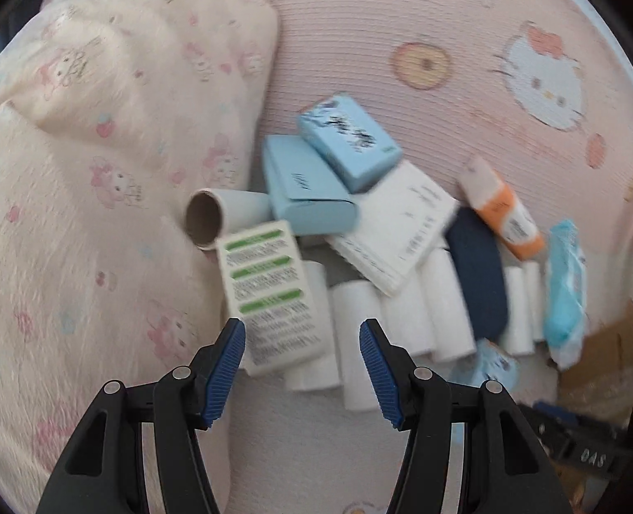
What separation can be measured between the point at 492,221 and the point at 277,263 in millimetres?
216

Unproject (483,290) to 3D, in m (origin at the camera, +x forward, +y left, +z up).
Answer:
(0.211, -0.166, -0.033)

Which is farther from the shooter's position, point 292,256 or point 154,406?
point 292,256

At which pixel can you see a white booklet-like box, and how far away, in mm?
[402,224], 206 mm

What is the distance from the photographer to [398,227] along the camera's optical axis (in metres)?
0.204

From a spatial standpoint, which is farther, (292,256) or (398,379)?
(292,256)

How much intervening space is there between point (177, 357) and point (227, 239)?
0.075 metres

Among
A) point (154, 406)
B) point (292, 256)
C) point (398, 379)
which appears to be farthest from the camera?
point (292, 256)

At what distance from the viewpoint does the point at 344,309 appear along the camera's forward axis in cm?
18.6

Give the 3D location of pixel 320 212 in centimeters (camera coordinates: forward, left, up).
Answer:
(16.7, -0.3, 3.0)

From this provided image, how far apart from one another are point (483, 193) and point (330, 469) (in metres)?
0.294

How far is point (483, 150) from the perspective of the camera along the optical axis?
0.250 metres

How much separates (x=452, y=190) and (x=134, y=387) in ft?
1.093

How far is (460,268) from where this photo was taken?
0.739ft

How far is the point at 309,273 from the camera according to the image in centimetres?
18.9

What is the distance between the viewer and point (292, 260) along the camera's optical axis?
15.0 cm

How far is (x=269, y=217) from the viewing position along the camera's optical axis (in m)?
0.185

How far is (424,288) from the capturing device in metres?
0.203

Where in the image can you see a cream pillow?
(84, 191)
